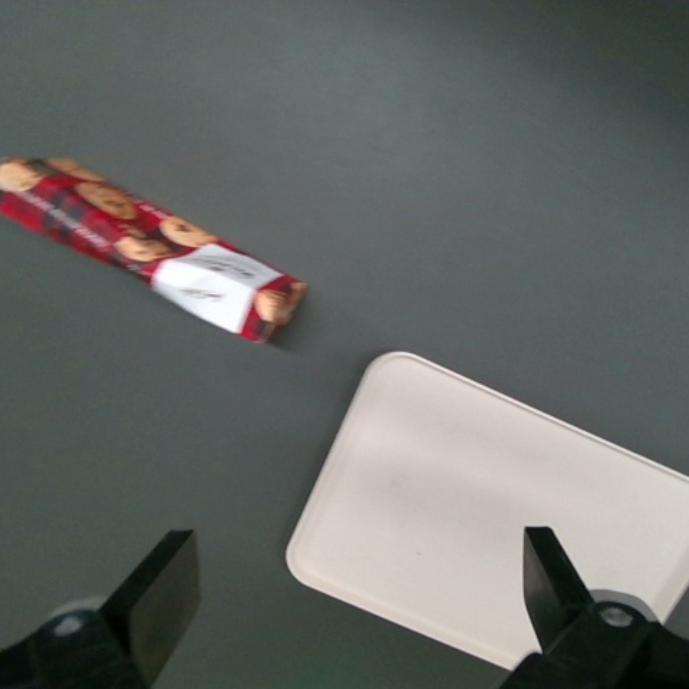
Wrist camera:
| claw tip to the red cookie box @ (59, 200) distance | 40 cm. |
